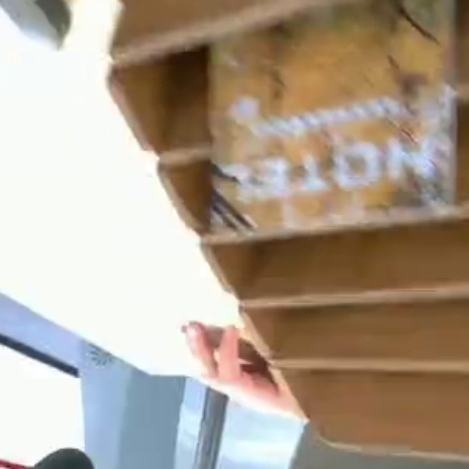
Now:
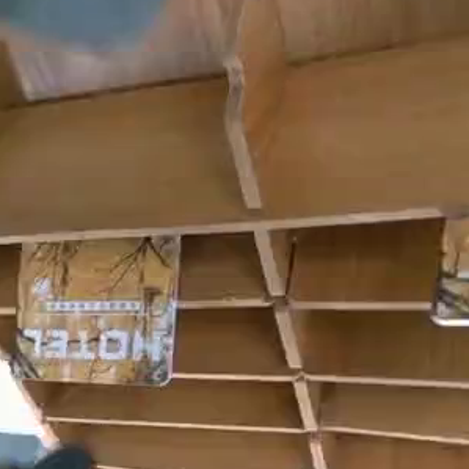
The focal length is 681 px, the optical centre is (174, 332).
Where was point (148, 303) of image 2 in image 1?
[407, 98]
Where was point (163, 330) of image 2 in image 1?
[436, 131]
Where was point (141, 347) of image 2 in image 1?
[401, 159]
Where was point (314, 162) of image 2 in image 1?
out of view
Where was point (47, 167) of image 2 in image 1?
out of view
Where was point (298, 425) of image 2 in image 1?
out of view
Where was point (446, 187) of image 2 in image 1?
out of view
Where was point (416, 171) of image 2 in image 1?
out of view
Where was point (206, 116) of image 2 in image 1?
out of view
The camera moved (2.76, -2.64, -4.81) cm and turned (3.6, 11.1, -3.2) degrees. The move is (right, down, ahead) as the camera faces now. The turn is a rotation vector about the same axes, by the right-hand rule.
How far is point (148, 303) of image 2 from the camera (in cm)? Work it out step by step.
In image 1: (407, 98)
Lens distortion: small
With the camera's turn undone = (407, 98) rotated by (-3.6, -11.1, 3.2) degrees = (275, 163)
Disparity in y = 163 - 303 = -140 px
Pixels from centre = 163 - 332 = -169 px
Depth = (focal length * move down - pixels from centre * move ahead) / disparity = (681 * (-2.64) - (-169) * (-4.81)) / (-140) = (-1797.84 - 812.89) / (-140) = -2610.73 / (-140) = 18.6 cm
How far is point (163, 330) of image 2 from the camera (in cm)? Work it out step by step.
In image 1: (436, 131)
Lens distortion: small
With the camera's turn undone = (436, 131) rotated by (-3.6, -11.1, 3.2) degrees = (299, 196)
Disparity in x = 299 - 163 = 136 px
Pixels from centre = 299 - 174 = 125 px
Depth = (focal length * move right - pixels from centre * move ahead) / disparity = (681 * 2.76 - 125 * (-4.81)) / 136 = (1879.56 - (-601.25)) / 136 = 2480.81 / 136 = 18.2 cm
